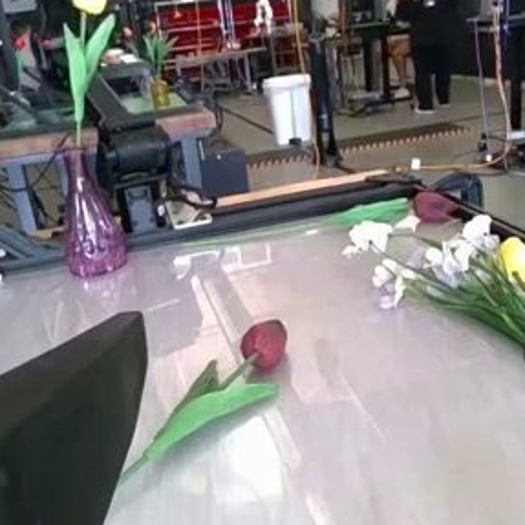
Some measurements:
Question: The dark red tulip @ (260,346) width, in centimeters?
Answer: 3.5cm

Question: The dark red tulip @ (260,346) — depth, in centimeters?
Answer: 44.4cm

